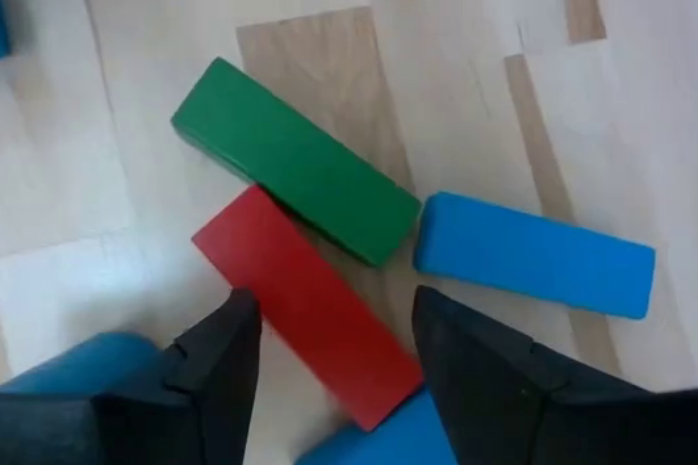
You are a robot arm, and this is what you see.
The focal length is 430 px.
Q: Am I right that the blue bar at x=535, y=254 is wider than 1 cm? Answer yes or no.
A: Yes
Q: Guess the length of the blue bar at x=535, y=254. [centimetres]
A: 7.7
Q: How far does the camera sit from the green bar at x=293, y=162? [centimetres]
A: 12.2
